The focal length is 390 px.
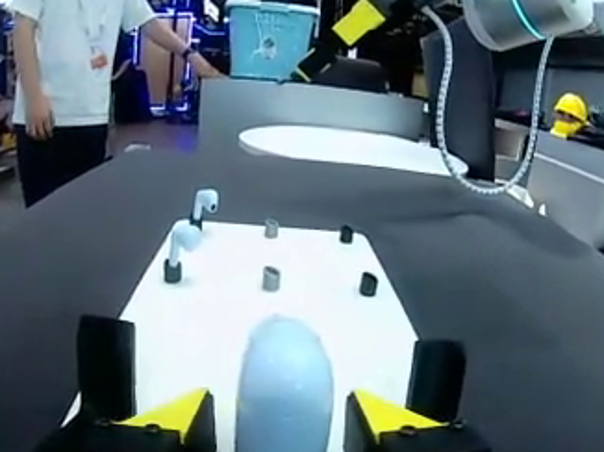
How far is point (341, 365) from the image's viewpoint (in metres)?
0.167

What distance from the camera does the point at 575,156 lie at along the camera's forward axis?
1.683 metres

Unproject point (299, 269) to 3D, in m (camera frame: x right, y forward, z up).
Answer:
(-0.002, 0.254, -0.028)

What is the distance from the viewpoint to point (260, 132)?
1.128 meters

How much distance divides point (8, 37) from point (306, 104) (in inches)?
215.87

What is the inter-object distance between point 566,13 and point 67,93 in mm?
1247

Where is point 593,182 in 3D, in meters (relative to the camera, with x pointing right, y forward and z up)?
(1.469, 1.552, 0.238)

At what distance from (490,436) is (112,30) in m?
1.401

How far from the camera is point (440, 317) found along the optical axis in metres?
0.223

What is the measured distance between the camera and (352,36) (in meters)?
0.293

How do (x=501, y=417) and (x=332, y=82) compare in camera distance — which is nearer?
(x=501, y=417)

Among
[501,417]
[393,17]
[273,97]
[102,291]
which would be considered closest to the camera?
[501,417]

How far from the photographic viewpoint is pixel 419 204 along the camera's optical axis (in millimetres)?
473

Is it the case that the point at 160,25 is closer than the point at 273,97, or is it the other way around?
the point at 160,25

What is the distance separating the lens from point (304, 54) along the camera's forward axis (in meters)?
1.408

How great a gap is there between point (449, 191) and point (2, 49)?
6229 millimetres

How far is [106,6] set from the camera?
101.1 cm

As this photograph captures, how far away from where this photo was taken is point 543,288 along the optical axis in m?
0.281

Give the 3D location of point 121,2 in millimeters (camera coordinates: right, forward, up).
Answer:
(-601, 1074, 777)

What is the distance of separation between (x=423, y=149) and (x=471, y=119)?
206 mm

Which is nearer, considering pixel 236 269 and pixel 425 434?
pixel 425 434

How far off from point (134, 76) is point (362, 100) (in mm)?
4311

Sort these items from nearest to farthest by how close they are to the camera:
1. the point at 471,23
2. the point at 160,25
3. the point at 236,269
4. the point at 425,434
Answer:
the point at 425,434
the point at 236,269
the point at 471,23
the point at 160,25
